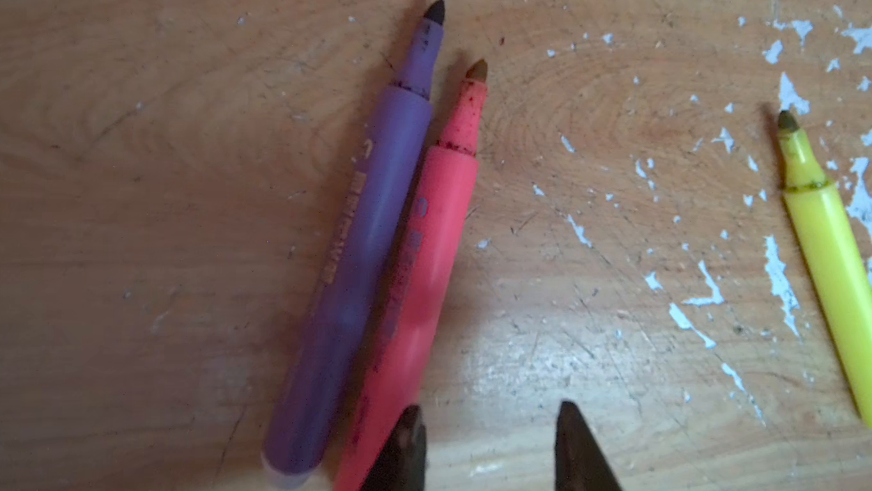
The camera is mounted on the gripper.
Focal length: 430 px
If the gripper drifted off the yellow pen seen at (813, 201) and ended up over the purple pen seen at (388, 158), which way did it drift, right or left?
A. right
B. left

B.

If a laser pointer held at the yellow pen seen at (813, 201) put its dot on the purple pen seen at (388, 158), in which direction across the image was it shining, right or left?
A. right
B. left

B.

